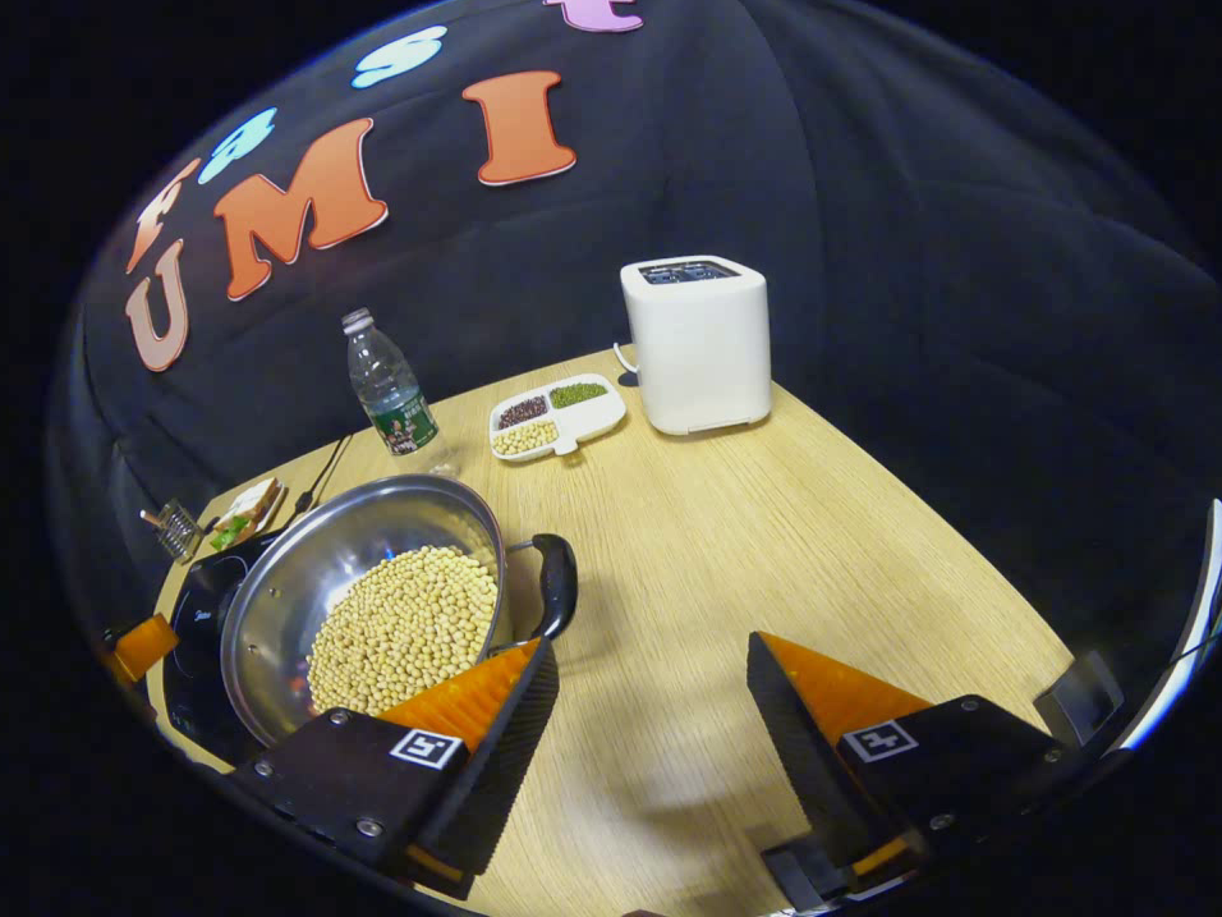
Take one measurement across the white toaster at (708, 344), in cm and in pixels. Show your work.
Real span ≈ 12.0 cm
Edges: (634, 349), (770, 340)
Span in pixels = √((770 - 634)² + (349 - 340)²) = 136 px
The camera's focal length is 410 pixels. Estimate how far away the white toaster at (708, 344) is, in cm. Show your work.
Distance from the camera = focal length · real span / span in pixels = 410 · 12.0 / 136 = 36.2 cm
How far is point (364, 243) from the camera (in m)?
0.469
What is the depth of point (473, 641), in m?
0.223
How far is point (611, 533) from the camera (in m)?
0.305
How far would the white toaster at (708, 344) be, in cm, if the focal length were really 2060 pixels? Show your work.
Distance from the camera = focal length · real span / span in pixels = 2060 · 12.0 / 136 = 181.8 cm
